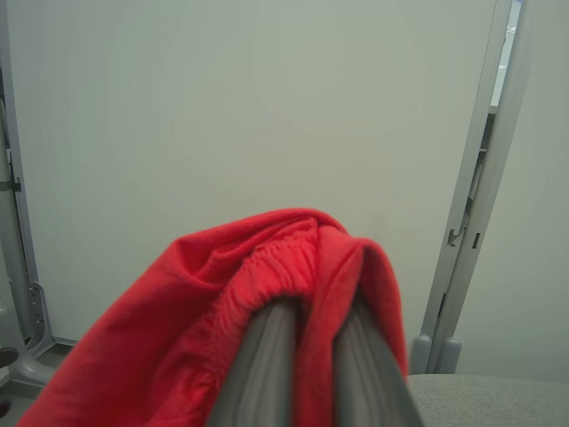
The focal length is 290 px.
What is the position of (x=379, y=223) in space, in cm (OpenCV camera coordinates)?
(20.3, 2.3, 61.0)

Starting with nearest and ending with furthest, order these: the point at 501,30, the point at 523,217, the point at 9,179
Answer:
the point at 501,30
the point at 523,217
the point at 9,179

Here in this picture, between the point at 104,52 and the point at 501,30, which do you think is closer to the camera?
the point at 501,30

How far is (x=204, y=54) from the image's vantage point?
54.7 centimetres

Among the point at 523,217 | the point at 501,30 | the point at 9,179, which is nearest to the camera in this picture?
the point at 501,30

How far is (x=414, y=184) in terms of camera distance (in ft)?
1.91

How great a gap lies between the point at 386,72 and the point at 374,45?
5.0 centimetres

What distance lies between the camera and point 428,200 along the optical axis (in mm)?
586

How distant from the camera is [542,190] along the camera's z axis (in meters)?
0.55

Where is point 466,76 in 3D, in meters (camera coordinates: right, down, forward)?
(0.335, -0.253, 0.506)

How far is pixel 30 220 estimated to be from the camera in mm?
711

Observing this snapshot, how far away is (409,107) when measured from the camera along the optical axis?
536 millimetres

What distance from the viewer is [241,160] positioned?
1.996ft

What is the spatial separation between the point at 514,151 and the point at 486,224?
155 mm

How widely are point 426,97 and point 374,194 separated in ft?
0.69

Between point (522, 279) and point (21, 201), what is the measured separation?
114.9cm

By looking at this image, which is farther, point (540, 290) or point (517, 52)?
point (540, 290)

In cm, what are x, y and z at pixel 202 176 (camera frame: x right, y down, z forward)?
(-17.3, -7.8, 62.9)

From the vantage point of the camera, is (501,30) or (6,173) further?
(6,173)

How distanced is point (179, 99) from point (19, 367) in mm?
690

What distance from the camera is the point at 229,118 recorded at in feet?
1.91

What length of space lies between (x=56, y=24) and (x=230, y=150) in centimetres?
40.7

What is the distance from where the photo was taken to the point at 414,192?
58.5 centimetres
